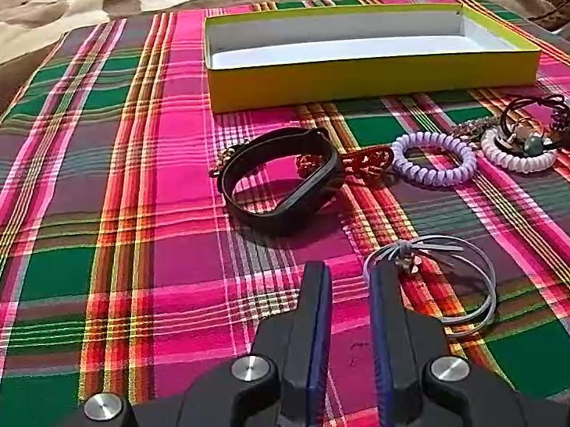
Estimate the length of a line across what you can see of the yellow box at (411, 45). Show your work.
Physical span ≈ 30.0 cm
Opposite edges: (205, 64), (525, 36)
Span in pixels = √((525 - 205)² + (64 - 36)²) = 321 px
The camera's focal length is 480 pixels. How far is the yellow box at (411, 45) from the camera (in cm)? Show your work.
Depth = focal length · physical span / span in pixels = 480 · 30.0 / 321 = 44.9 cm
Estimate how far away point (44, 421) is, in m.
0.13
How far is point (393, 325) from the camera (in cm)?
9.2
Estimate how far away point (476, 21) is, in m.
0.49
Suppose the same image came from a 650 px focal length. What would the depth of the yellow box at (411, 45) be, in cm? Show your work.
Depth = focal length · physical span / span in pixels = 650 · 30.0 / 321 = 60.7 cm
